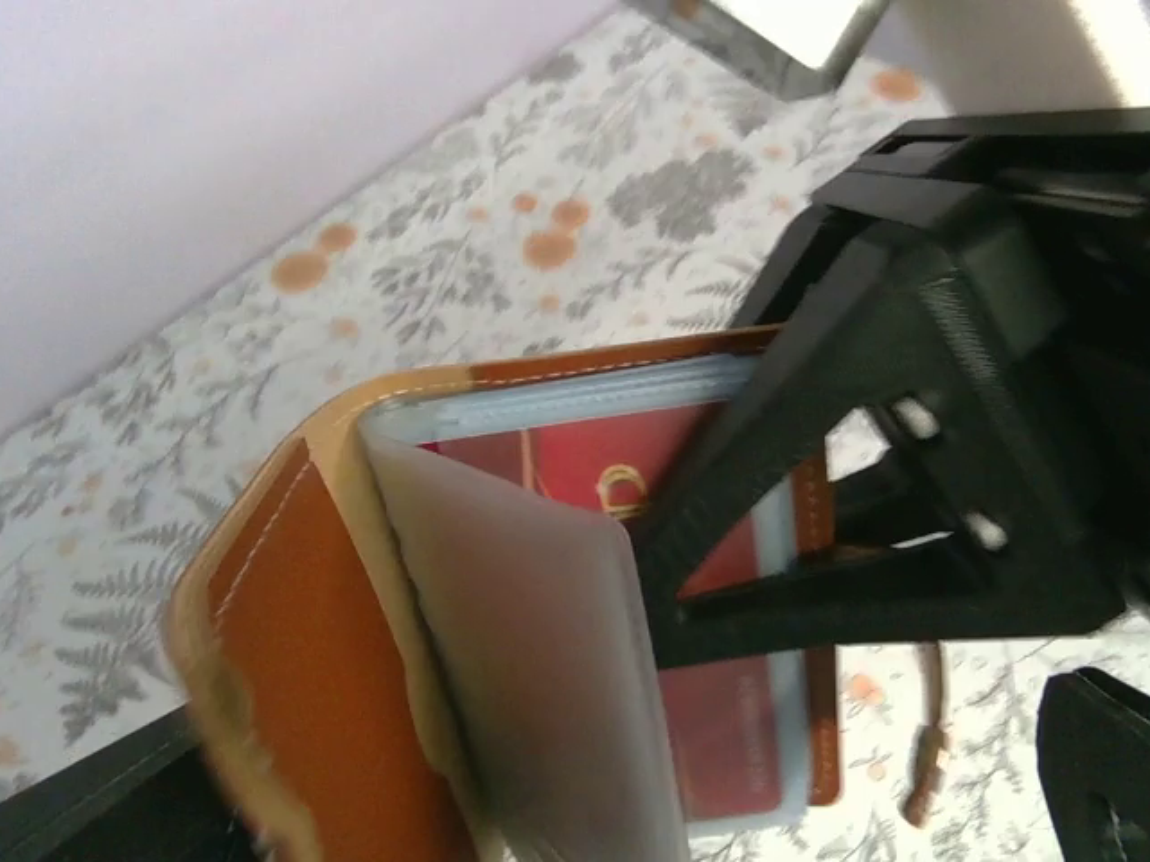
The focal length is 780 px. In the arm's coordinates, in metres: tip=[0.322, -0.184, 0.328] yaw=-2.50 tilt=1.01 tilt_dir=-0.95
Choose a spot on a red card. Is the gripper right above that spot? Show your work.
Red card: at (593, 462)
Going straight down, the gripper lands at: (677, 711)
Gap right in the picture ≈ -0.012 m
Gap up in the picture ≈ 0.042 m
Picture right, in the arm's axes = (cos(yaw), sin(yaw)) = (cos(-2.50), sin(-2.50)) = (-0.801, -0.598)
Picture up, in the arm's axes = (-sin(yaw), cos(yaw)) = (0.598, -0.801)
Move = gap right × picture right + gap up × picture up = -0.012 × (-0.801, -0.598) + 0.042 × (0.598, -0.801) = (0.035, -0.026) m
New position = tip + move = (0.322, -0.184) + (0.035, -0.026) = (0.357, -0.210) m
Distance to move = √(0.035² + (-0.026)²) = 0.044 m
Lined up (within 0.02 m)? 0.044 ≥ 0.02, so no
